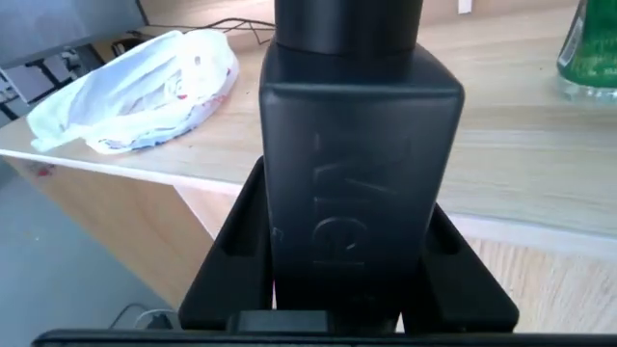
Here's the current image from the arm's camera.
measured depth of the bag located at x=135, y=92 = 64 cm
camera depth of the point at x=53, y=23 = 83 cm
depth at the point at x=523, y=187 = 23 cm
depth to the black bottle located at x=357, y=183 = 6 cm
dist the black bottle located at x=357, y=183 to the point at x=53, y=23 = 109 cm
